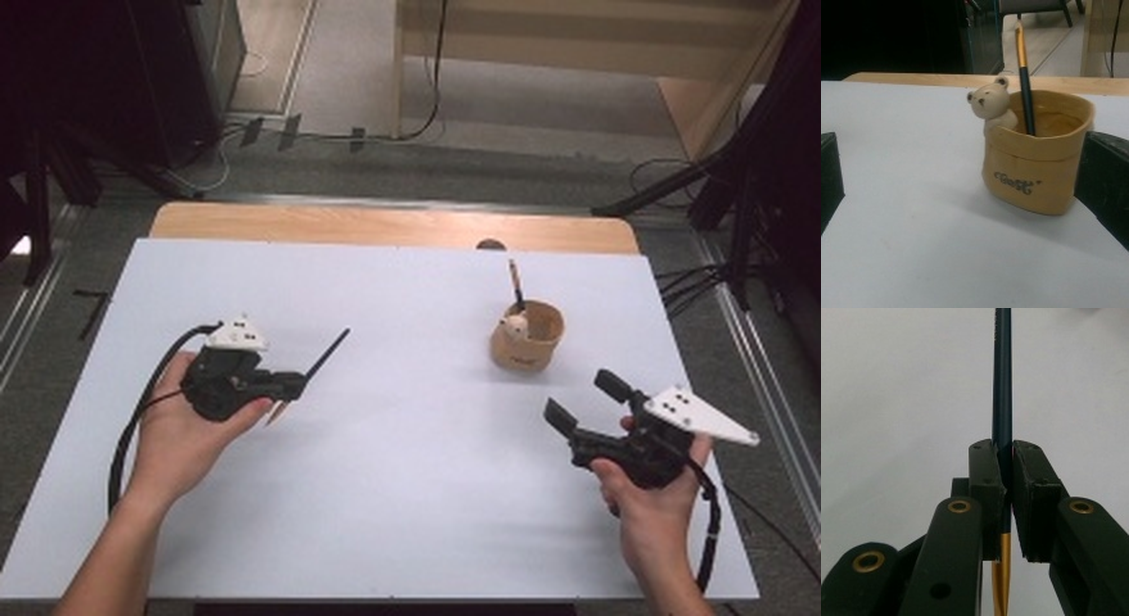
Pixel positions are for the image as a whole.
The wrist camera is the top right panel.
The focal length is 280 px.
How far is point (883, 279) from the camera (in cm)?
20.8
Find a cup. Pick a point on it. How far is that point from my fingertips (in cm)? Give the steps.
Where the fingertips would meet: at (960, 170), depth ~ 11.2 cm
Cup: at (1036, 159), depth ~ 19.1 cm
Ahead = object depth - fingertip depth = 19.1 - 11.2 = 7.9 cm
Right of the fingertips ~ 5.8 cm
Down from the fingertips ~ -0.2 cm
Distance = sqrt(ahead**2 + right**2 + down**2) = sqrt(7.9**2 + 5.8**2 + (-0.2)**2) = 9.8 cm
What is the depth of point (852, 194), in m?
0.298
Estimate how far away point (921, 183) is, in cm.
28.9
